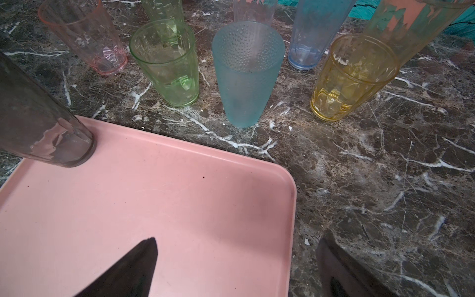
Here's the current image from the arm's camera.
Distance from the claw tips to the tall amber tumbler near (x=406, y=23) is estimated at 299 mm.
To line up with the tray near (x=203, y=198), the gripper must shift left.
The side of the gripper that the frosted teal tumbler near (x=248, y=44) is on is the right.
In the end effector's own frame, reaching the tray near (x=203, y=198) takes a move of 41 mm left, 67 mm down and 117 mm forward.
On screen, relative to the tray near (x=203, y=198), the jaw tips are lower.
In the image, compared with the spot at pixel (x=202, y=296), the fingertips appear higher.
